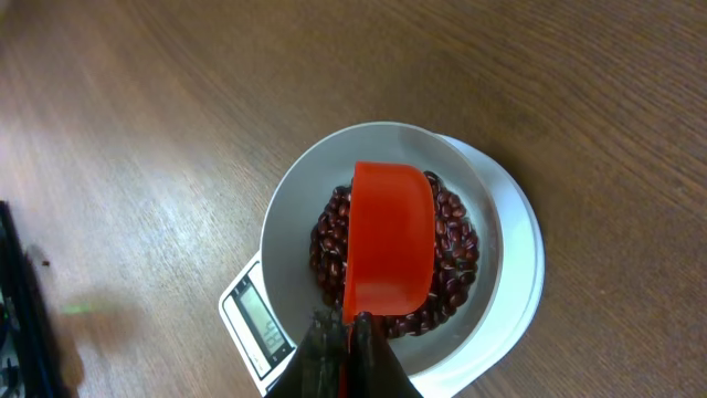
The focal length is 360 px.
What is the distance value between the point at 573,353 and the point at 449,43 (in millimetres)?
217

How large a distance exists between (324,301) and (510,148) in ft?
0.50

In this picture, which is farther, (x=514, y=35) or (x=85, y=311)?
(x=85, y=311)

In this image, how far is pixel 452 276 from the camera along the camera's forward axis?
18.6 cm

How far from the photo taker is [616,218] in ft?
0.66

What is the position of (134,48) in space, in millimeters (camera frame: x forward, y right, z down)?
(442, -269, -187)

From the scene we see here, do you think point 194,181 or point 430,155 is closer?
point 430,155

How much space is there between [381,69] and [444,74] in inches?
2.02

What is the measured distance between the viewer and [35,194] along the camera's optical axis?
471mm

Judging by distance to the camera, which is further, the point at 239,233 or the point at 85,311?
the point at 85,311

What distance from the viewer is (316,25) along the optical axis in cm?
32.3

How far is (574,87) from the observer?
22.2 cm

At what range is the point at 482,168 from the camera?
0.20m

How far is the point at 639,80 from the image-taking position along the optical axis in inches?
8.22

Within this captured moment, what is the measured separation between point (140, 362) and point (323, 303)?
240mm

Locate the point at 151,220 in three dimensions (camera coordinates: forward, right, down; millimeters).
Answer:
(363, -202, 22)

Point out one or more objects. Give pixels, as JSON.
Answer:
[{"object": "red scoop", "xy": [387, 249]}]

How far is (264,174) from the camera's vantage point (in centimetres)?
31.2
